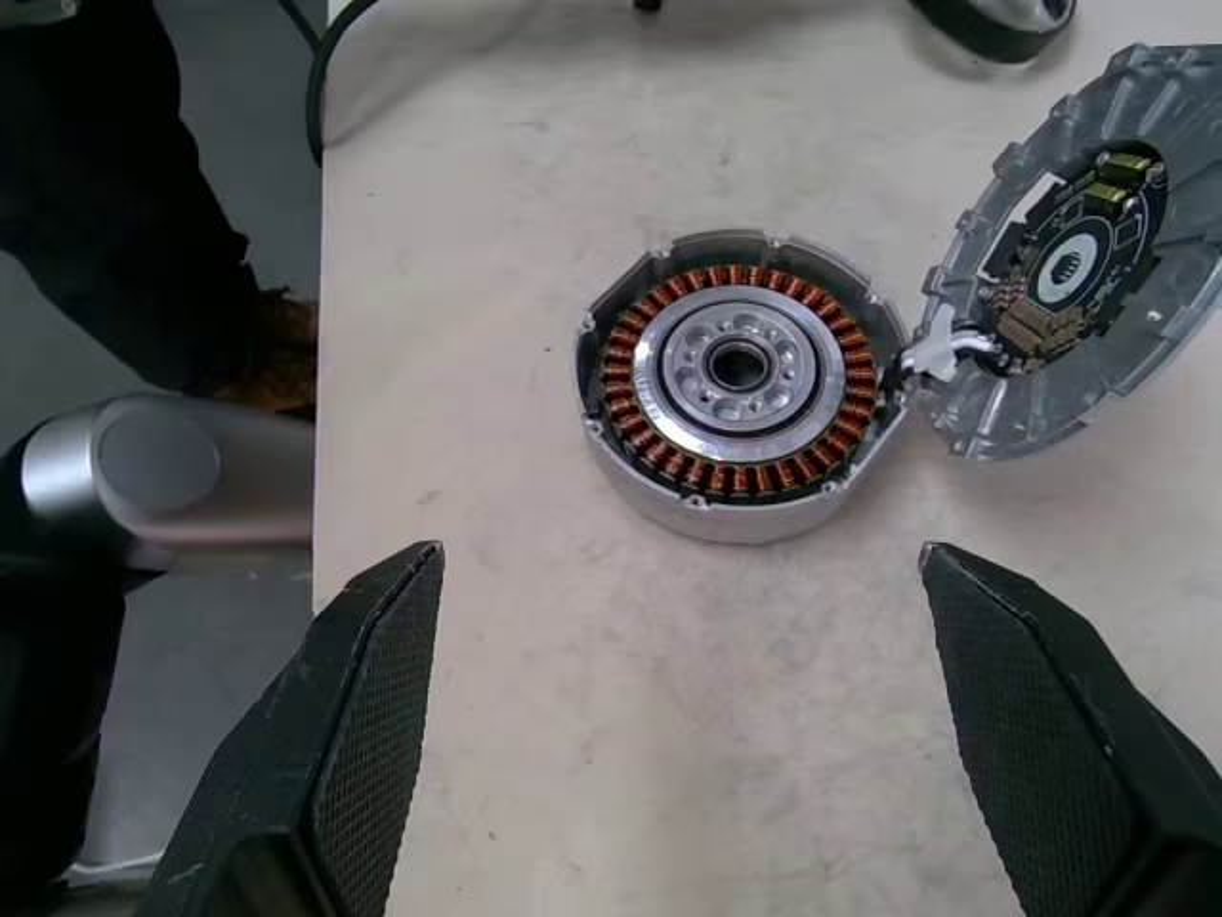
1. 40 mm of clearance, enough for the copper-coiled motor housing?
No.
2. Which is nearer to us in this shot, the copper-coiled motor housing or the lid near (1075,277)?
The lid.
